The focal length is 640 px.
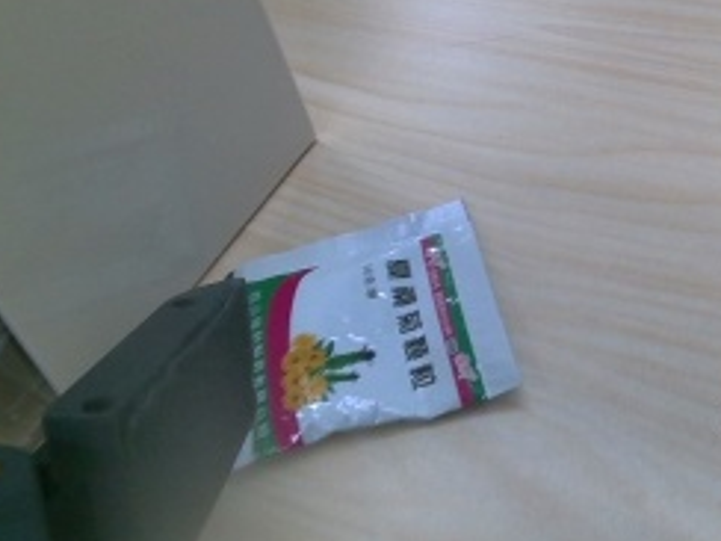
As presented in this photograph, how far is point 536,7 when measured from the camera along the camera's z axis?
26.5 centimetres

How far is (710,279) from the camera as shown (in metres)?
0.179

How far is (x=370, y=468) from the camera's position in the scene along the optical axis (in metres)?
0.176

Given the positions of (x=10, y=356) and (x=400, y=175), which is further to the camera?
(x=400, y=175)

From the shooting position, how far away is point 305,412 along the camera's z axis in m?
0.183

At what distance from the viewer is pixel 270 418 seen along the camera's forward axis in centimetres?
18.5

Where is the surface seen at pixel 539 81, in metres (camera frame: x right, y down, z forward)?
(0.069, -0.073, 0.241)

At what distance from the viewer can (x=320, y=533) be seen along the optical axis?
0.170m

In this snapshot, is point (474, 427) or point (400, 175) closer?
point (474, 427)

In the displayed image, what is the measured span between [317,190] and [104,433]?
175mm

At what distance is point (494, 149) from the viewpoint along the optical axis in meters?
0.227

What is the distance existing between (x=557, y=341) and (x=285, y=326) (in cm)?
8.2

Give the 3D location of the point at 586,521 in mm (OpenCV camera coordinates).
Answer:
(56, 63, 154)

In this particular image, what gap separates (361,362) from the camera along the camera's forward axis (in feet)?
0.615

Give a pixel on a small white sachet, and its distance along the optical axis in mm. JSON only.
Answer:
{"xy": [385, 344], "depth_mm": 189}

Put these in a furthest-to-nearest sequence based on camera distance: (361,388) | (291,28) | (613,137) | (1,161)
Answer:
(291,28)
(613,137)
(361,388)
(1,161)

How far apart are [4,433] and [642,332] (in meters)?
0.185

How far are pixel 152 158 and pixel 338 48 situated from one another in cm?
12.2
